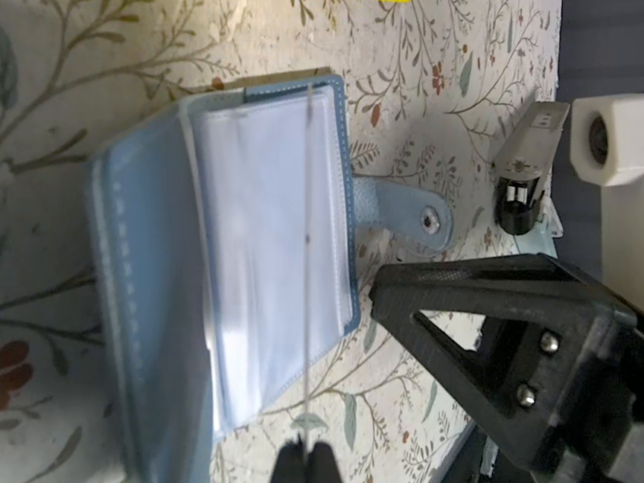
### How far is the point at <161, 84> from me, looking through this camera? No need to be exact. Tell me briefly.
13 cm, roughly.

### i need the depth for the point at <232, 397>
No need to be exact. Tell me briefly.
Roughly 16 cm from the viewpoint.

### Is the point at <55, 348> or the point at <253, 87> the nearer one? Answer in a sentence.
It looks like the point at <55, 348> is nearer.

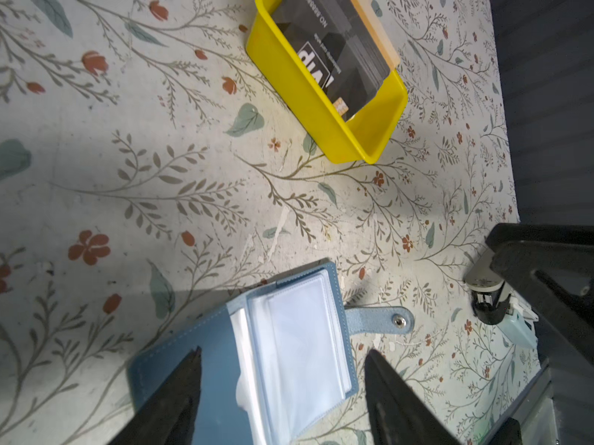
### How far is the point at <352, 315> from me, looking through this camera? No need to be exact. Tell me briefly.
21 cm, roughly.

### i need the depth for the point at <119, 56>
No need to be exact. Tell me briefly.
Roughly 13 cm from the viewpoint.

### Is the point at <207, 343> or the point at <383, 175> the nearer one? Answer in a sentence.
It looks like the point at <207, 343> is nearer.

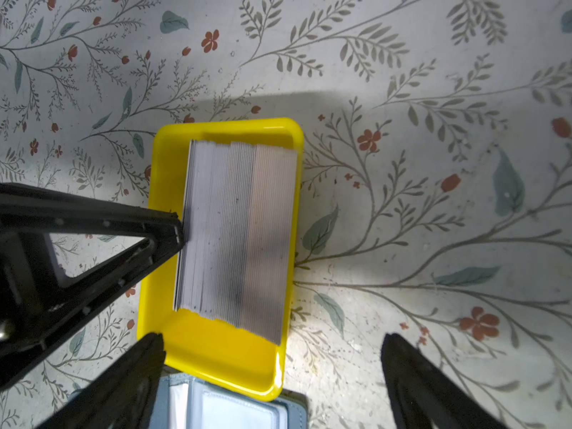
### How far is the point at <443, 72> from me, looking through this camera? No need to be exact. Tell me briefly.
13 cm, roughly.

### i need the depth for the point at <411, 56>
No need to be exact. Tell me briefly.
Roughly 14 cm from the viewpoint.

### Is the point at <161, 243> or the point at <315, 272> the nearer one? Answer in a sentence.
It looks like the point at <161, 243> is nearer.

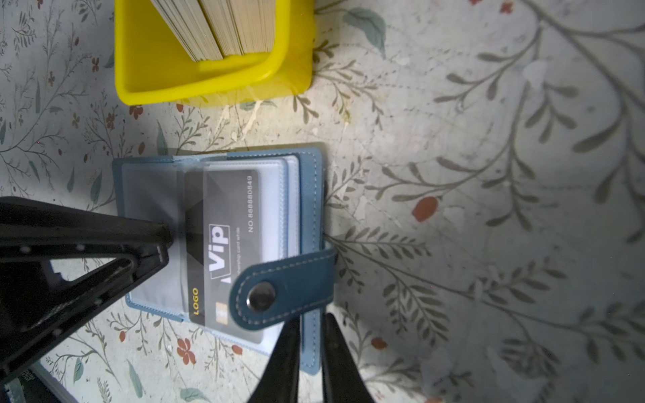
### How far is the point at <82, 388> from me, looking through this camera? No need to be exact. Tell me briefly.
22 cm, roughly.

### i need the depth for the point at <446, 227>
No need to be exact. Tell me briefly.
Roughly 9 cm from the viewpoint.

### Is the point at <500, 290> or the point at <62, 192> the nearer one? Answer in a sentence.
It looks like the point at <500, 290> is nearer.

